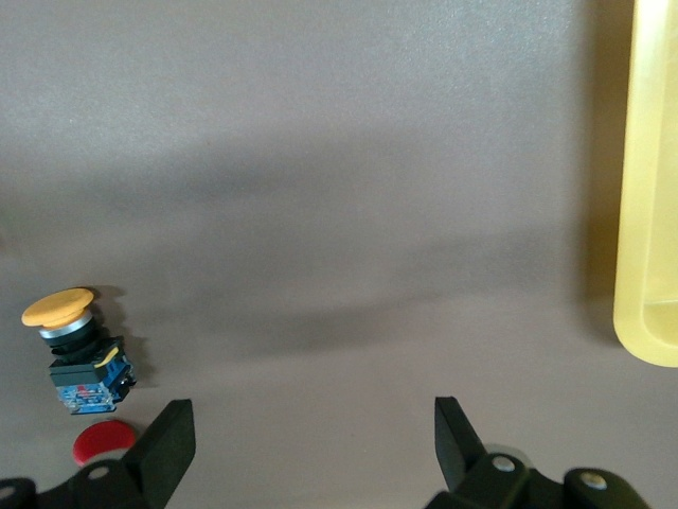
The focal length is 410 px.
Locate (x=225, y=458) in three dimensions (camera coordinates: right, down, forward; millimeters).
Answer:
(-89, 155, 311)

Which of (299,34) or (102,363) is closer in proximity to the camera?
(299,34)

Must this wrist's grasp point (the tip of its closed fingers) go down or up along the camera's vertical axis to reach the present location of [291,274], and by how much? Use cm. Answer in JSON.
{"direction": "up", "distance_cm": 4.9}

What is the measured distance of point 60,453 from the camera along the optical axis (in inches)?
12.83

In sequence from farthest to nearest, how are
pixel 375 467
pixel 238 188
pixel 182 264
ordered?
pixel 375 467
pixel 182 264
pixel 238 188

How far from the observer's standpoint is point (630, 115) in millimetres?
179

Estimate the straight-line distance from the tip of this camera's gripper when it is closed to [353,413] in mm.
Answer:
133

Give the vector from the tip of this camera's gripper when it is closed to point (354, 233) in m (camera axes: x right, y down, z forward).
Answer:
(0.018, -0.073, 0.075)

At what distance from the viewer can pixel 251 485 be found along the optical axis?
0.319 metres

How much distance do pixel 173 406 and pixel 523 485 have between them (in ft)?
0.363

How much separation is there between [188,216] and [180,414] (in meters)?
0.137

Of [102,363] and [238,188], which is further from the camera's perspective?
[102,363]

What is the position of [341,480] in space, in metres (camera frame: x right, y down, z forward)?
(0.000, 0.171, 0.309)

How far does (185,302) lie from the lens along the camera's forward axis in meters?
0.265

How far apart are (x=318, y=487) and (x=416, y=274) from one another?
0.192 metres

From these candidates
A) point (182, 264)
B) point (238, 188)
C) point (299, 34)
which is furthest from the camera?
point (182, 264)

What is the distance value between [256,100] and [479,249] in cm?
14.8

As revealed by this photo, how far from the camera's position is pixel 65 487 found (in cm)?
10.2

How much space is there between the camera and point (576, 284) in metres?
0.237

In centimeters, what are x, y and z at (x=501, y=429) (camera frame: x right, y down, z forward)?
(11.0, 11.9, 28.0)

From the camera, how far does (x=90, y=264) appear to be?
0.857 ft

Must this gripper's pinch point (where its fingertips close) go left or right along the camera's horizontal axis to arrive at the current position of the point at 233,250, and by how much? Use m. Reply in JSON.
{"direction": "left", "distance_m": 0.055}

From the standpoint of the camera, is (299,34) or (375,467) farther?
(375,467)

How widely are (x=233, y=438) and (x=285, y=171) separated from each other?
8.00 inches

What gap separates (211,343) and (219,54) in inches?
6.93

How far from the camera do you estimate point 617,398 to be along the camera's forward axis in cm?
26.3

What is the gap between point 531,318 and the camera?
0.248m
